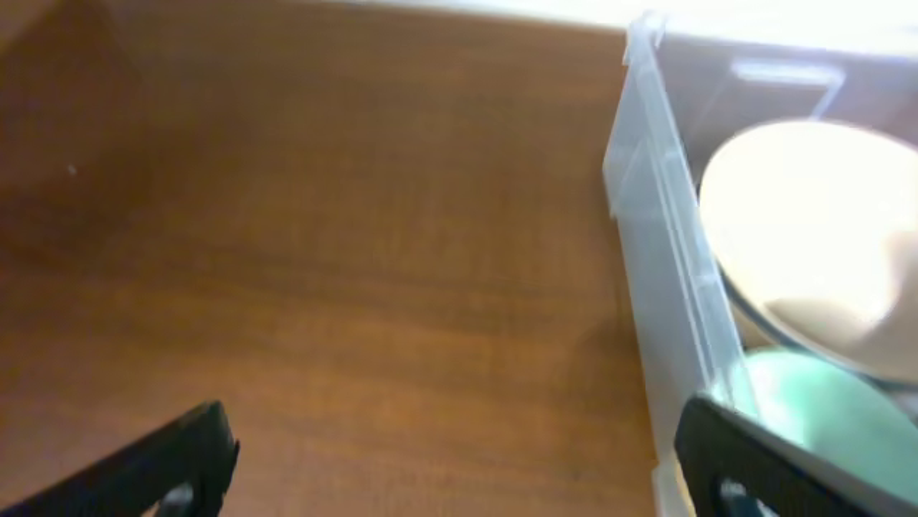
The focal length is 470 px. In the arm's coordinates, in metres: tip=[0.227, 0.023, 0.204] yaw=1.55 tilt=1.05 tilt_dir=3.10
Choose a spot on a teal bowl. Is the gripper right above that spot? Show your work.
Teal bowl: at (831, 422)
Going straight down, the gripper lands: below the picture
Error right in the picture ≈ 0.216 m
Error up in the picture ≈ 0.046 m
Picture right, in the arm's axes = (cos(yaw), sin(yaw)) = (cos(1.55), sin(1.55)) = (0.021, 1.000)
Picture up, in the arm's axes = (-sin(yaw), cos(yaw)) = (-1.000, 0.021)
Move = error right × picture right + error up × picture up = 0.216 × (0.021, 1.000) + 0.046 × (-1.000, 0.021) = (-0.041, 0.217) m
Target = tip + move = (0.227, 0.023) + (-0.041, 0.217) = (0.186, 0.240) m
Distance to move = √((-0.041)² + 0.217²) = 0.221 m
Lined up (within 0.02 m)? 0.221 ≥ 0.02, so no
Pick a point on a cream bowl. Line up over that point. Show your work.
Cream bowl: at (818, 229)
Going straight down, the gripper lands: below the picture
Error right in the picture ≈ 0.291 m
Error up in the picture ≈ 0.202 m
Picture right, in the arm's axes = (cos(yaw), sin(yaw)) = (cos(1.55), sin(1.55)) = (0.021, 1.000)
Picture up, in the arm's axes = (-sin(yaw), cos(yaw)) = (-1.000, 0.021)
Move = error right × picture right + error up × picture up = 0.291 × (0.021, 1.000) + 0.202 × (-1.000, 0.021) = (-0.196, 0.295) m
Target = tip + move = (0.227, 0.023) + (-0.196, 0.295) = (0.031, 0.318) m
Distance to move = √((-0.196)² + 0.295²) = 0.354 m
Lined up before moving (within 0.02 m)? 0.354 ≥ 0.02, so no
